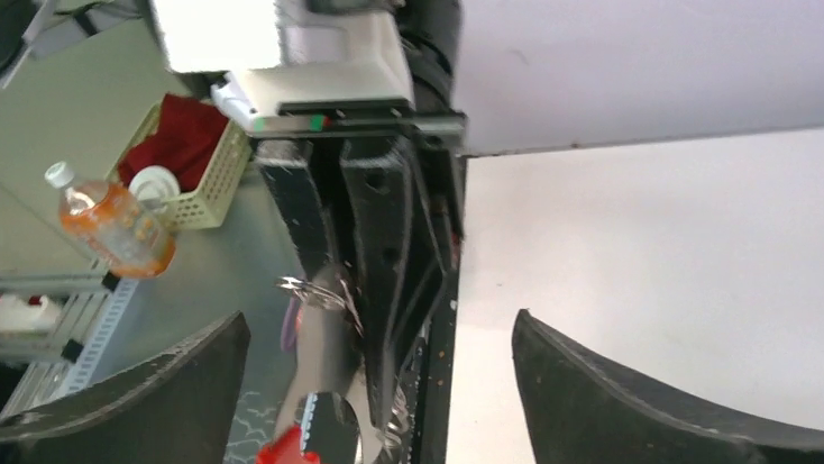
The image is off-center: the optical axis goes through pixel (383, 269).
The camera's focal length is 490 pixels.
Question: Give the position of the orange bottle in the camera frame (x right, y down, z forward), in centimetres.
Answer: (-37.2, -7.1, 63.9)

